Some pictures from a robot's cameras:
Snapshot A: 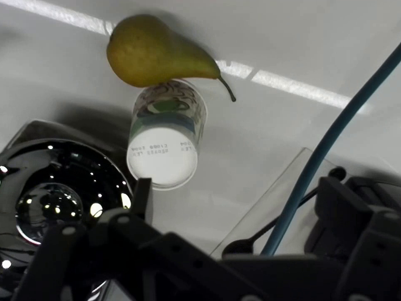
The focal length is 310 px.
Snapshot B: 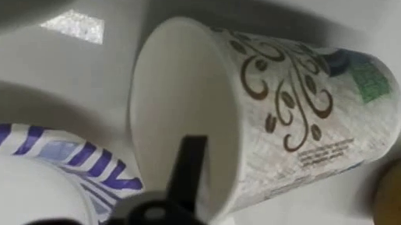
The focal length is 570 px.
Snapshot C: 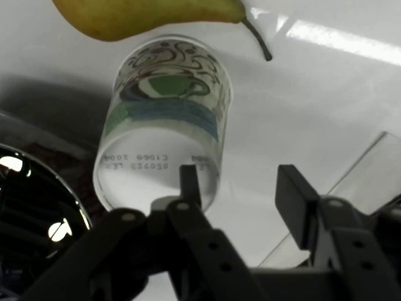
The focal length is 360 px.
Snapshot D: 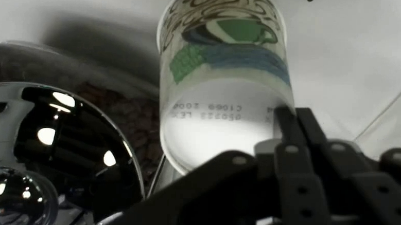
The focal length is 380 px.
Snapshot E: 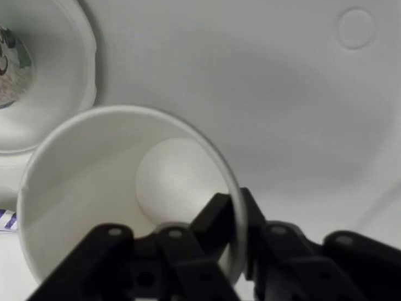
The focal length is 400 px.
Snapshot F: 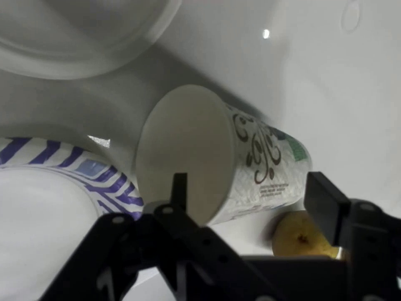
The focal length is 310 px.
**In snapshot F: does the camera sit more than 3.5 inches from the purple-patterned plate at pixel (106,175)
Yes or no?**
yes

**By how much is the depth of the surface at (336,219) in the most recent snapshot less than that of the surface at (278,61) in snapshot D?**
1.7 inches

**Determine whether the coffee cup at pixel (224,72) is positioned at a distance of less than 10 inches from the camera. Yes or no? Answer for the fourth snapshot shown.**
yes

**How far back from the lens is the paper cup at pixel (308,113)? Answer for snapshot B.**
9.2 inches

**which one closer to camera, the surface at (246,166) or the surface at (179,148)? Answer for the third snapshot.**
the surface at (179,148)

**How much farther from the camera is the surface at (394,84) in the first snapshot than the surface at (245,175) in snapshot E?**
1.9 inches

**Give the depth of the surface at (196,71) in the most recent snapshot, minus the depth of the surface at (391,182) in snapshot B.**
-5.4 inches

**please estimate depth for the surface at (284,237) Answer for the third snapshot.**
13.9 inches

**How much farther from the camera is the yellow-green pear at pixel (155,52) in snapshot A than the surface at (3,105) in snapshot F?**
4.5 inches

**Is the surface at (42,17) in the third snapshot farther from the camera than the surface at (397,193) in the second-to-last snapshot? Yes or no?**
no

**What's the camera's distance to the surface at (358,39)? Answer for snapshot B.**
12.7 inches

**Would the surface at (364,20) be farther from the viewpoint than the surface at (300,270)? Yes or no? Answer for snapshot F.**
yes

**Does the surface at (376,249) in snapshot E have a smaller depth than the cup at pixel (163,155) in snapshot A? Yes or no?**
yes

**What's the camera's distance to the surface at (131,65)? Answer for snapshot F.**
7.7 inches

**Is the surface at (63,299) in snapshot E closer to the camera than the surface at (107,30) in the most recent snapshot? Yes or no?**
yes

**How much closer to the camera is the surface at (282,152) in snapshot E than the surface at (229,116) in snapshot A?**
2.3 inches

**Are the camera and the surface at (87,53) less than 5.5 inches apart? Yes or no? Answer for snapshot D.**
no

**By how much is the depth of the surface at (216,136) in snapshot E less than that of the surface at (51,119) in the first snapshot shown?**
1.9 inches

